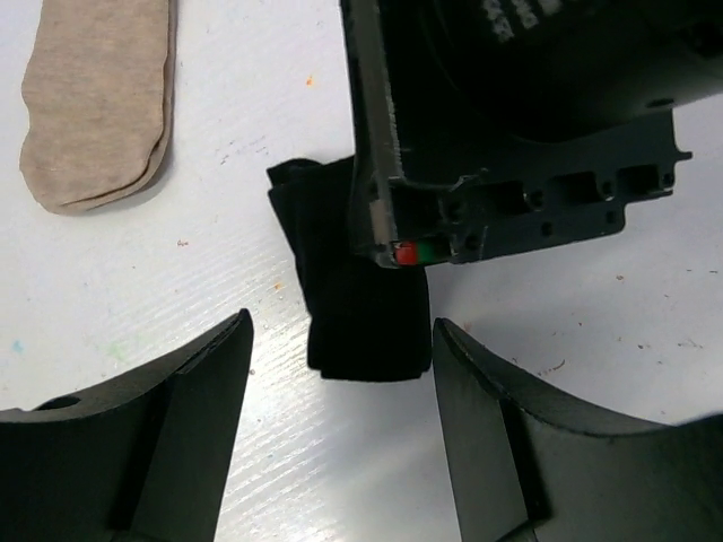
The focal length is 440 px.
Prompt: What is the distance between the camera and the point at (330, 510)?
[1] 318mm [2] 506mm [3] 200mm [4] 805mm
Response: 3

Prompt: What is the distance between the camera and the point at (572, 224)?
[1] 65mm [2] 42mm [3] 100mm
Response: 3

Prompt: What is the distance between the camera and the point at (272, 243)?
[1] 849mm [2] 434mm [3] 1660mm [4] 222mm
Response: 4

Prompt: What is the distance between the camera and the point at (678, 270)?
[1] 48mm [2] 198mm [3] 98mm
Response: 2

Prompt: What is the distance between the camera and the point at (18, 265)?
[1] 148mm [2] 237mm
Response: 2

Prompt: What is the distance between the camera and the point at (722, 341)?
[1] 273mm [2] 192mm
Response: 2

